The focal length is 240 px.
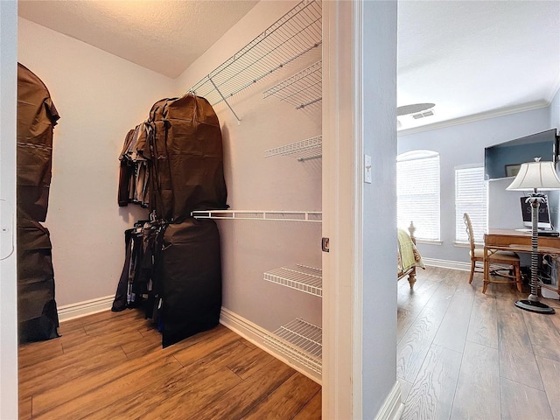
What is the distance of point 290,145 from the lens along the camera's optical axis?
1341 millimetres

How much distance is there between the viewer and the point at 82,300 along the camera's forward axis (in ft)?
6.88

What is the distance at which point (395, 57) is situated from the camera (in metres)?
1.20

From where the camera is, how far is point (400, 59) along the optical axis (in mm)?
2355

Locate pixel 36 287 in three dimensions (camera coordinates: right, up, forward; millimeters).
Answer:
(-1632, -519, 1639)

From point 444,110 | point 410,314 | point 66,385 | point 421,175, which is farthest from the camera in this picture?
point 421,175

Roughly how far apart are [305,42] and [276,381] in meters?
1.89

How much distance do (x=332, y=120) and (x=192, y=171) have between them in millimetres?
1198

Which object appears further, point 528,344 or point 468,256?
point 468,256

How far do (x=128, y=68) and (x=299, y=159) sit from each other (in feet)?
6.77

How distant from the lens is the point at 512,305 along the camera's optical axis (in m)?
2.41

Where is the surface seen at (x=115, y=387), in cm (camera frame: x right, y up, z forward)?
(-87, -93, 129)

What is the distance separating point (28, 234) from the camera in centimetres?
158

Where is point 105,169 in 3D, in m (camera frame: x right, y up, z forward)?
(-1.58, 0.37, 2.21)

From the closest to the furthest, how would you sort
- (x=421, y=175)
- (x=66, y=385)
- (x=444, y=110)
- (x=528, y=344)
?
(x=66, y=385)
(x=528, y=344)
(x=444, y=110)
(x=421, y=175)

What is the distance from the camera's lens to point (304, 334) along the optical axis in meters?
1.34

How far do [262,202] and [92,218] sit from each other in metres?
1.60

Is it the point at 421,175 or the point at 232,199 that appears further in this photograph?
the point at 421,175

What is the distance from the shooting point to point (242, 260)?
183cm

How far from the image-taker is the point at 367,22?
3.01 feet

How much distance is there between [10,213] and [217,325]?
181 centimetres

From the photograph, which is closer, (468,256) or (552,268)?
(552,268)

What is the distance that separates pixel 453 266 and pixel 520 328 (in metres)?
2.16
